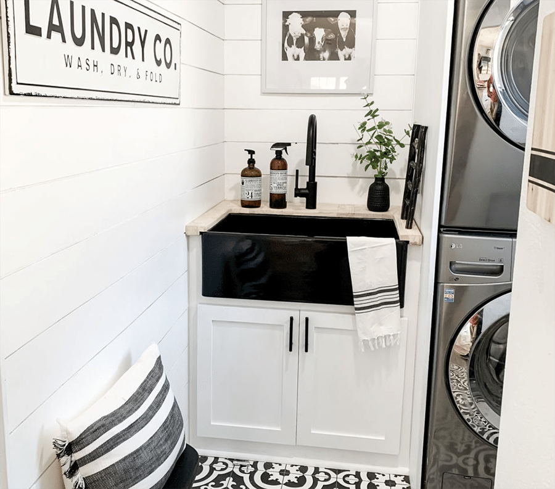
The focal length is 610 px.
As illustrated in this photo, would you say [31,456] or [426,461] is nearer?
[31,456]

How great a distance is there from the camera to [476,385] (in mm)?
2203

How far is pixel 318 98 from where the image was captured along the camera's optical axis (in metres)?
2.81

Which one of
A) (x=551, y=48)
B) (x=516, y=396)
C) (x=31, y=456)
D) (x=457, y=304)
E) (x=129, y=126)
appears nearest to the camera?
(x=551, y=48)

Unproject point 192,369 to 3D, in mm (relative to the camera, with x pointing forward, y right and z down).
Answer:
(2451, -339, 500)

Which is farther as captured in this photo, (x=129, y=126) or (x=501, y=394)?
(x=501, y=394)

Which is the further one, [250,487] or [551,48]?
[250,487]

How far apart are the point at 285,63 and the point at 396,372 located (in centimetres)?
144

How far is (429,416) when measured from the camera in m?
2.25

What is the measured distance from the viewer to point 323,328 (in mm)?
2340

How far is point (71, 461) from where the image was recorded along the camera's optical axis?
4.53 ft

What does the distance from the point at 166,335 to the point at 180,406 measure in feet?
1.21

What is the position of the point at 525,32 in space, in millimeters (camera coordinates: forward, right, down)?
(1937, 782, -670)

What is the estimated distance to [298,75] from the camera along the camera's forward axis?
9.12 ft

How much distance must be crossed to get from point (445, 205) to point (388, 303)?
42 centimetres

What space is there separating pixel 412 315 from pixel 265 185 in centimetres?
101

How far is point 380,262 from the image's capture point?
7.27 feet

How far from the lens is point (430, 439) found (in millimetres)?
2244

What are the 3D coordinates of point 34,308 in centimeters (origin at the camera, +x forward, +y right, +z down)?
(129, -51, 13)

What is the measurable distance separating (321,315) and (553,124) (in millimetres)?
1642

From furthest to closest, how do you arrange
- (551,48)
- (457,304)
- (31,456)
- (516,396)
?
(457,304) > (31,456) > (516,396) > (551,48)

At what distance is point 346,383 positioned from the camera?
237 centimetres

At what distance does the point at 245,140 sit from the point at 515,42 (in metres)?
1.32
